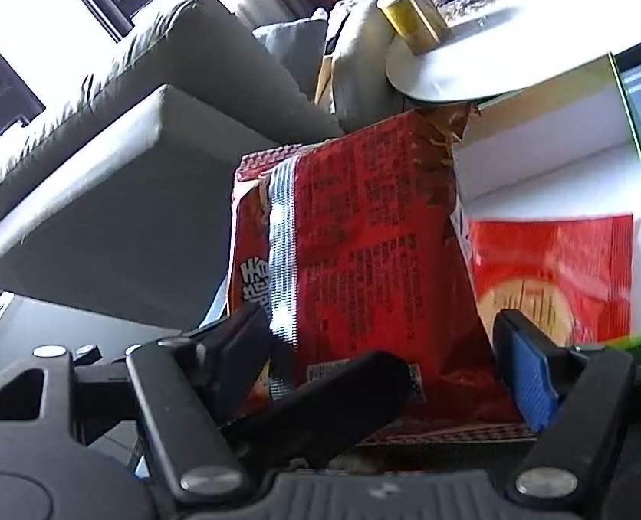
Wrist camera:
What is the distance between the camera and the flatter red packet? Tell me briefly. The camera is 0.252 metres from the flatter red packet.
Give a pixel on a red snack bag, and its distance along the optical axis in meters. (366, 254), 0.138 metres
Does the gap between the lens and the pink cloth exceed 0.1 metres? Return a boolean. I can't tell, because I don't see any pink cloth.
